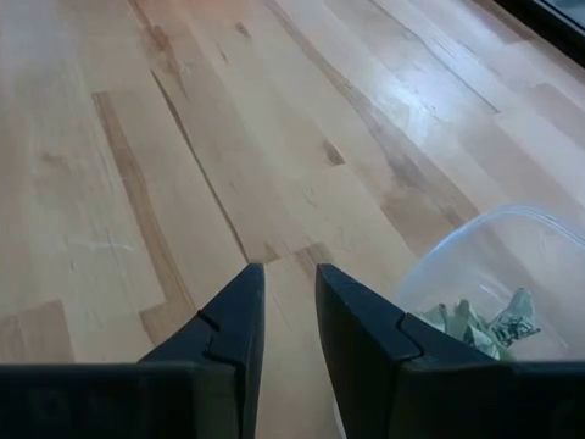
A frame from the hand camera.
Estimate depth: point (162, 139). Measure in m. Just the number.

0.238

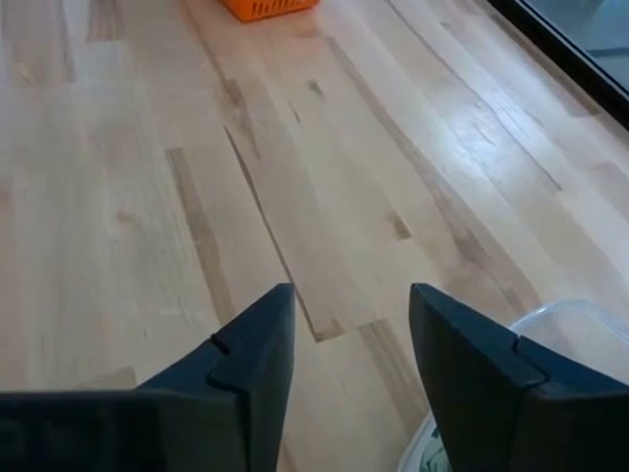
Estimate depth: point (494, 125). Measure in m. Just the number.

0.360

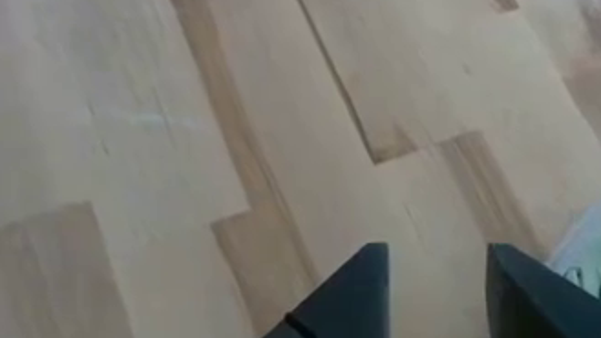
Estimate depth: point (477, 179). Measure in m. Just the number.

0.204

